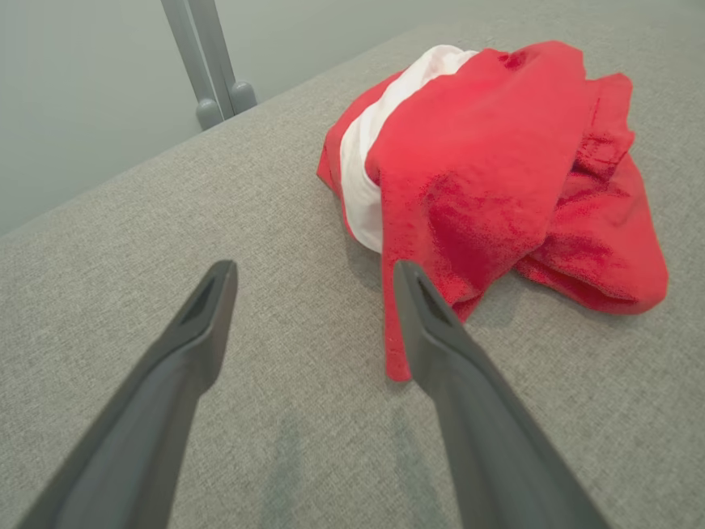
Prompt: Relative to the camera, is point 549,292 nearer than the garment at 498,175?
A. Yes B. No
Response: B. No

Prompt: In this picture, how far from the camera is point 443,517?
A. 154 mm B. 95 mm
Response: A. 154 mm

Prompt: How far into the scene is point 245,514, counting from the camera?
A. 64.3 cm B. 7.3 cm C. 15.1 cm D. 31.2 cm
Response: C. 15.1 cm

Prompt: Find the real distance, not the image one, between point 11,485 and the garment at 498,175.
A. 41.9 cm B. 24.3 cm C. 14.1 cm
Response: B. 24.3 cm

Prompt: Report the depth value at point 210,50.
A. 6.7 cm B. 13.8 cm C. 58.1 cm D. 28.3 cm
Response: C. 58.1 cm

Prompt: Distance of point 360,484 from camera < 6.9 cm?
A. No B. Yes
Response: A. No

